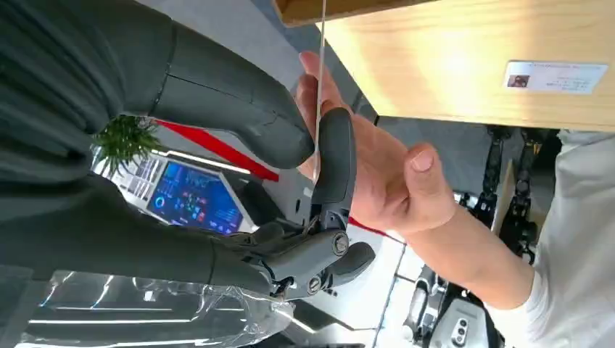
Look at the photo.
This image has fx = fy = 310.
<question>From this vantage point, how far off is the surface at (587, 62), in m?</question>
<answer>0.320</answer>
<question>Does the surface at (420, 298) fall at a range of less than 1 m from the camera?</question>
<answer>nope</answer>
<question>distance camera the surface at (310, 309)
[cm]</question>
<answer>435.1</answer>
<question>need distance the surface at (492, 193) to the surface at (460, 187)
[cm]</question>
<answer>145.7</answer>
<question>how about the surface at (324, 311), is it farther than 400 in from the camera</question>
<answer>nope</answer>
